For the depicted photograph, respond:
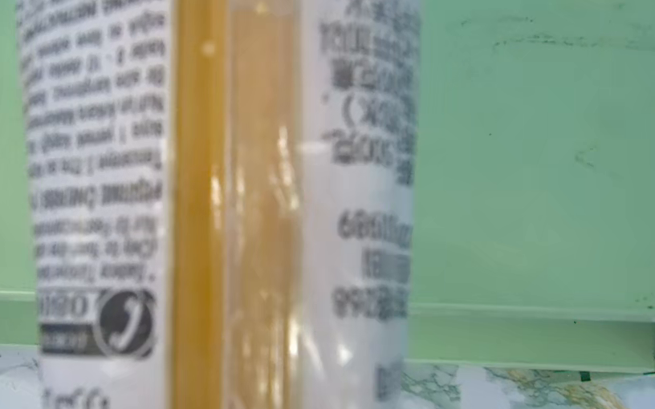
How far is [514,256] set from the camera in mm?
200

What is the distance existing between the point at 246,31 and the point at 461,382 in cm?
44.8

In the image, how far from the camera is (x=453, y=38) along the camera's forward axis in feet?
0.747

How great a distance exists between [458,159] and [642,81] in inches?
2.96

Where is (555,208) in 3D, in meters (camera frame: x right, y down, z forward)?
(0.073, 0.003, 0.209)

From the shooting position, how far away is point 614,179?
21.8 cm

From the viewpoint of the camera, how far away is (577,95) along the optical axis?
0.228 metres

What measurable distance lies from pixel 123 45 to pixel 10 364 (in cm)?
42.2

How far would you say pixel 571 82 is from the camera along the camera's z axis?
0.751 feet

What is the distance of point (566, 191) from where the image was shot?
8.38 inches

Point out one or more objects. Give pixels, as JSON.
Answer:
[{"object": "crinkly clear pack", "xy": [108, 197]}]

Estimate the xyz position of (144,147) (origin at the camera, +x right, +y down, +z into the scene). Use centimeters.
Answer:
(-2.0, -0.6, 5.5)

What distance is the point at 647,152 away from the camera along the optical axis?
224 mm

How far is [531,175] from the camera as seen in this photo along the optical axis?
212 mm

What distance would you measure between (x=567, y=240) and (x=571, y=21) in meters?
0.083
